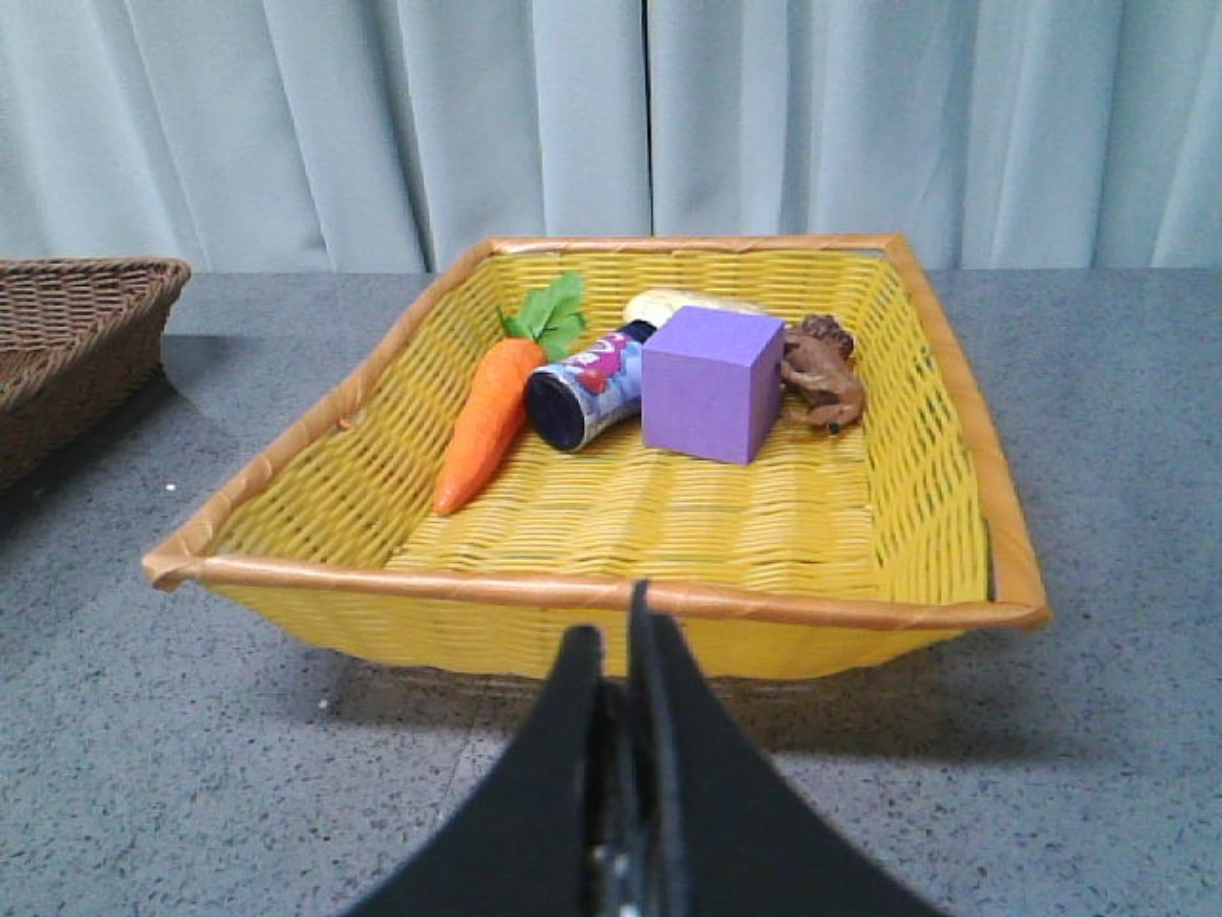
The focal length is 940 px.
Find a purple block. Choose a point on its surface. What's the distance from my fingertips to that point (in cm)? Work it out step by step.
Where the fingertips would meet: at (629, 694), depth ≈ 11.7 cm
Purple block: at (711, 383), depth ≈ 47.3 cm
Ahead = object depth − fingertip depth = 47.3 − 11.7 = 35.6 cm
Right of the fingertips ≈ 5.1 cm
Down from the fingertips ≈ -5.9 cm
Distance = √(ahead² + right² + down²) = √(35.6² + 5.1² + (-5.9)²) = 36.4 cm
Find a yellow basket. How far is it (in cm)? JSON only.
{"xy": [308, 461], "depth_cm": 41.2}
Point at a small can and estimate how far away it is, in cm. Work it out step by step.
Pixel: (589, 383)
Edges: (581, 352), (616, 422)
Size in the image = √((616 − 581)² + (422 − 352)²) = 78 px
Physical size ≈ 4.2 cm
Depth = focal length × physical size / size in the image = 940 × 4.2 / 78 = 50.6 cm
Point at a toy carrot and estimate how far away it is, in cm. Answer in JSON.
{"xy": [491, 409], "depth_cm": 49.7}
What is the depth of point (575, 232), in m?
0.77
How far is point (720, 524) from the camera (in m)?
0.44
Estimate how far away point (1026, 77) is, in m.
0.66
